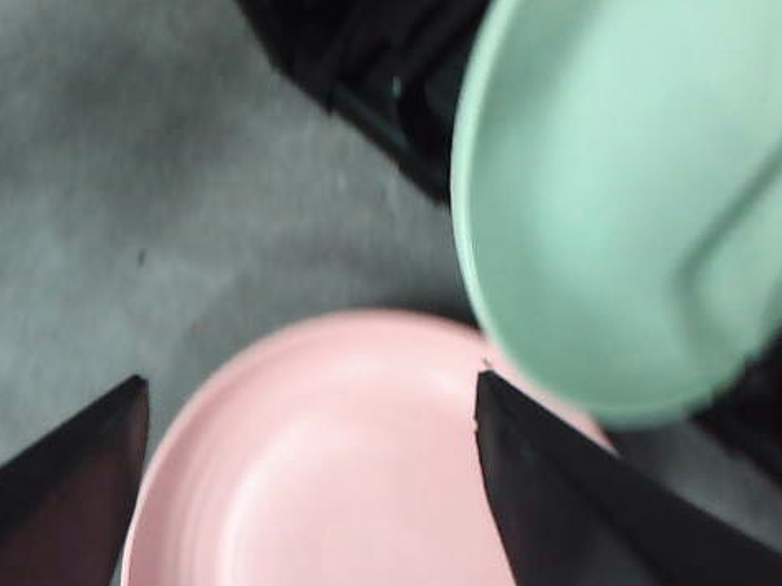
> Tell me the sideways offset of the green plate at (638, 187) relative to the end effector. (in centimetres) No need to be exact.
Approximately 12cm to the right.
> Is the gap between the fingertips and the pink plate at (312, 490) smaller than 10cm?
No.
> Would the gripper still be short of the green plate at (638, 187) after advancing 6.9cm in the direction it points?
Yes.
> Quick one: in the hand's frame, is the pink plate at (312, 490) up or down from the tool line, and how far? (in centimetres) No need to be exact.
The gripper should go 15cm down.
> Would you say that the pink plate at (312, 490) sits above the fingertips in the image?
No.
